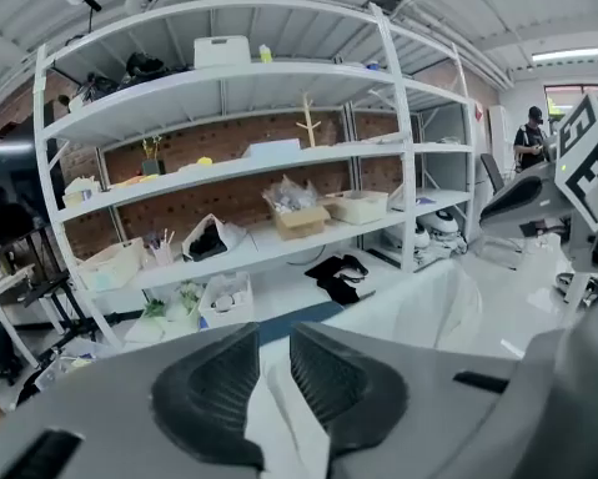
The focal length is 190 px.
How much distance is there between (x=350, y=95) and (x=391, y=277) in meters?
1.305

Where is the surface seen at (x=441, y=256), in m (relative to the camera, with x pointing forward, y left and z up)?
(1.338, -1.132, -0.139)

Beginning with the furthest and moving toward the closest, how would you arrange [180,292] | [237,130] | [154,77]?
[237,130] → [180,292] → [154,77]

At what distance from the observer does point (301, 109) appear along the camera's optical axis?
1267 mm

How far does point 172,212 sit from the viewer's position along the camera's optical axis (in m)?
1.215

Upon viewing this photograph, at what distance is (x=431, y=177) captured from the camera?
180.5 centimetres

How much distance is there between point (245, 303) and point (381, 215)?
0.887 meters

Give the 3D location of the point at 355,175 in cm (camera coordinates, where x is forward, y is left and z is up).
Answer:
(158.3, -49.8, 55.7)

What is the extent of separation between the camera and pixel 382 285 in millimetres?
1200

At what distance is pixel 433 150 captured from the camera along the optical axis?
43.29 inches

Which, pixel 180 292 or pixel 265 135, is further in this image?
pixel 265 135

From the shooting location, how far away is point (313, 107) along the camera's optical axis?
130.4 cm

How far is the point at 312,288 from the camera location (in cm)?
123.9

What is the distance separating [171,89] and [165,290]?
1411 mm

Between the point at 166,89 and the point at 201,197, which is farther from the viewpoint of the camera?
the point at 201,197

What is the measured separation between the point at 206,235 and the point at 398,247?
143.1 centimetres

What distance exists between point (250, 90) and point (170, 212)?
1011 mm

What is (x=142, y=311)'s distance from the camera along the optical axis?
1275 mm

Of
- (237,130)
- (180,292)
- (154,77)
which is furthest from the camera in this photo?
(237,130)

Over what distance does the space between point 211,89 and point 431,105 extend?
1.909m

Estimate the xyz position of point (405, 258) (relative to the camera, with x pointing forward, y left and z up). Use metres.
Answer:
(1.244, -0.739, -0.137)

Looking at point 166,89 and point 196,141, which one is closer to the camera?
point 166,89

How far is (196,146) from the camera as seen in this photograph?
1142mm
